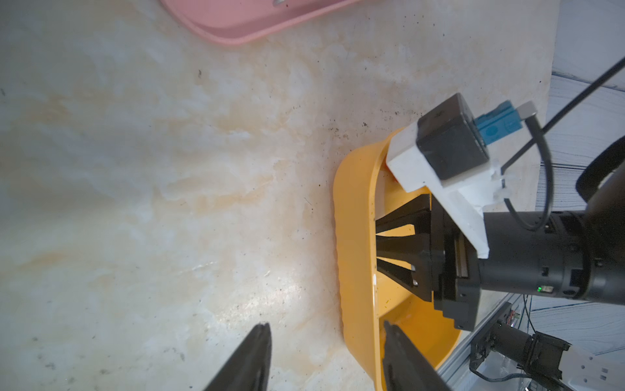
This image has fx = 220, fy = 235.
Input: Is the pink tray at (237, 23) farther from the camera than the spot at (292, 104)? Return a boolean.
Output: false
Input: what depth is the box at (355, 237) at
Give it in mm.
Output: 175 millimetres
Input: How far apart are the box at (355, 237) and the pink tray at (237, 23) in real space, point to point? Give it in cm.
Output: 16.3 centimetres
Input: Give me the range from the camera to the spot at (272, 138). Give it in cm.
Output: 17.3 centimetres
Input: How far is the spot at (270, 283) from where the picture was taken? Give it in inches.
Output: 7.4 inches
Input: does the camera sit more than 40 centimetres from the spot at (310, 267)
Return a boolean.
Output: false
